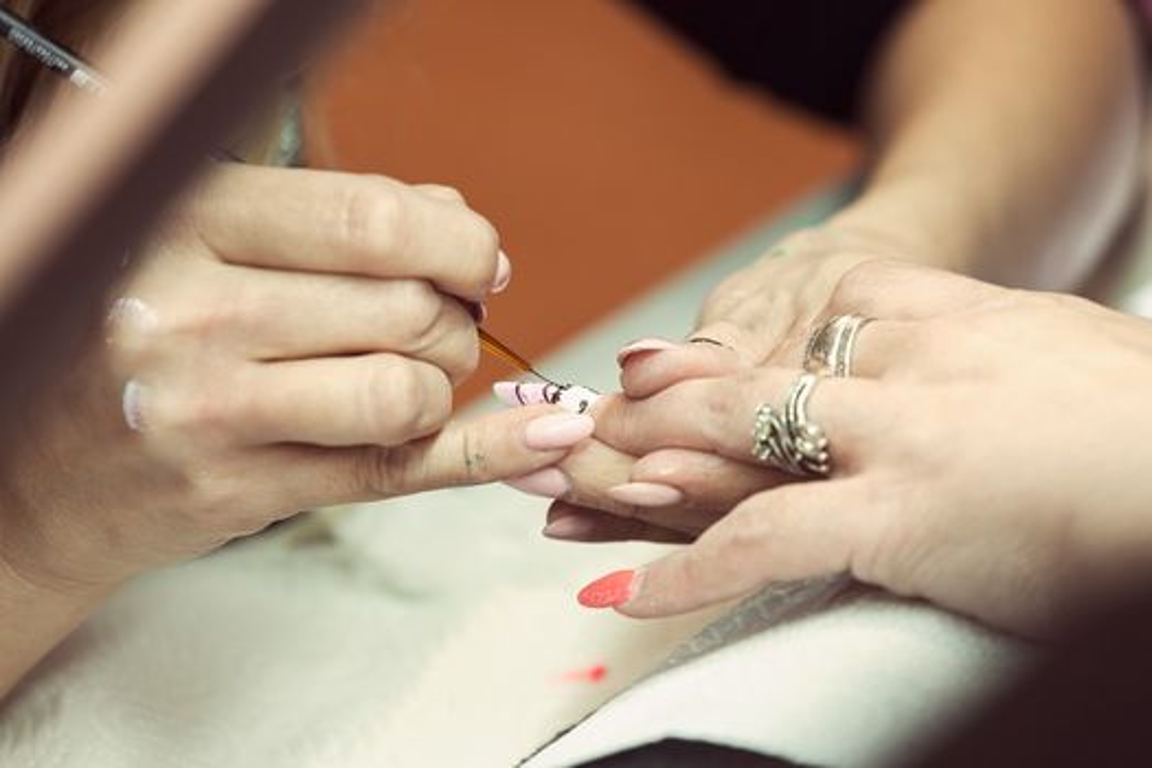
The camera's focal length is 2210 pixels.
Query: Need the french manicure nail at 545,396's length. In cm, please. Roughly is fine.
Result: Approximately 2 centimetres.
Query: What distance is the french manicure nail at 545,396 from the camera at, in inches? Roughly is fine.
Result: It's roughly 19 inches from the lens.
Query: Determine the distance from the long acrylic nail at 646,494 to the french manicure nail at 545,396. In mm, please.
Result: I'd say 37 millimetres.
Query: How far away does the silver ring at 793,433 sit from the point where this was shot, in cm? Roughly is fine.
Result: Somewhere near 44 centimetres.
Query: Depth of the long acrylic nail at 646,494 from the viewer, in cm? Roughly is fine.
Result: I'd say 46 centimetres.
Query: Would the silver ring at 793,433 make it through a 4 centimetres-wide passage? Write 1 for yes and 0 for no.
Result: 1
